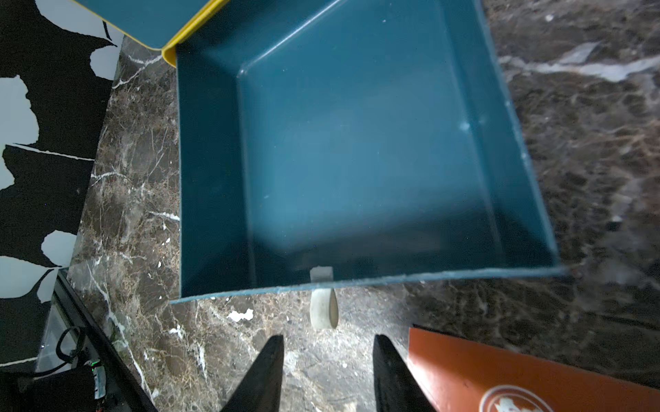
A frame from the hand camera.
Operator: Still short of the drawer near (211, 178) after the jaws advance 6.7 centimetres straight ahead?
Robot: yep
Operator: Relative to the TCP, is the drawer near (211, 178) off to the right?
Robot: nope
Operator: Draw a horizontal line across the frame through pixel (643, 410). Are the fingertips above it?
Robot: yep
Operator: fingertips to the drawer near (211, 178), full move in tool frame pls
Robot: 9.1 centimetres to the left, then 2.9 centimetres up, then 10.9 centimetres forward
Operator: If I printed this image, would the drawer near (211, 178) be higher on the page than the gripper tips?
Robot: yep
